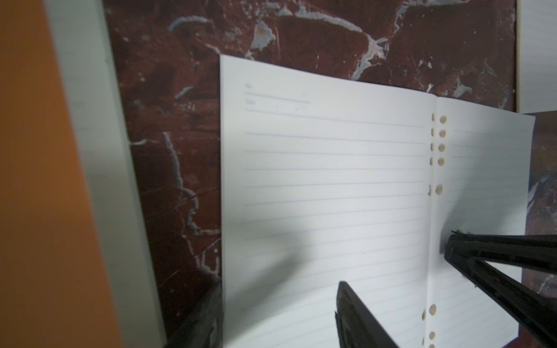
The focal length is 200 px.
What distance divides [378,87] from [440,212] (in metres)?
0.101

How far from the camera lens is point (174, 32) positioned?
0.085 metres

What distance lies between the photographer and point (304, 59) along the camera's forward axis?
0.355 ft

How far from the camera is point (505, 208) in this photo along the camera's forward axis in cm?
18.8

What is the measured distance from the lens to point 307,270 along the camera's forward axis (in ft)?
0.378

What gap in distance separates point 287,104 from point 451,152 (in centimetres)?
13.8

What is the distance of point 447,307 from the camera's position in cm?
16.3

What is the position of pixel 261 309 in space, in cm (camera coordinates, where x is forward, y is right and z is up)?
(10.6, -0.9, -6.6)

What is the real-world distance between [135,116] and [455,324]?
0.860ft

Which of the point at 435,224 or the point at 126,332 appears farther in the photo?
the point at 435,224

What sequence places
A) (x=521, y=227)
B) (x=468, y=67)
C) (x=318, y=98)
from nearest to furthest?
1. (x=318, y=98)
2. (x=468, y=67)
3. (x=521, y=227)

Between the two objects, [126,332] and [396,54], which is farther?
[396,54]

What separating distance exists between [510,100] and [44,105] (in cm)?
32.3

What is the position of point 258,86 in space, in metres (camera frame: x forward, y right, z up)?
(0.100, -0.010, 0.040)

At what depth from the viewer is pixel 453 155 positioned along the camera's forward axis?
156mm

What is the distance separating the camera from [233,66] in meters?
0.095

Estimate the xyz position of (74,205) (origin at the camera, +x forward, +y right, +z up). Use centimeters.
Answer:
(7.5, -7.4, -1.1)

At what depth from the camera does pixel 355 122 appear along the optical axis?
4.78 inches

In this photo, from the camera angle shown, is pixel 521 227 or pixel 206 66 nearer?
pixel 206 66

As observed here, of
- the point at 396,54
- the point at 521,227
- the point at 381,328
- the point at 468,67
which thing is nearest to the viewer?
the point at 381,328

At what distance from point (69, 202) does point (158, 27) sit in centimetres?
7.1

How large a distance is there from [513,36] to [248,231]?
28.4 centimetres

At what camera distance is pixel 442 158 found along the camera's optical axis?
0.496 feet
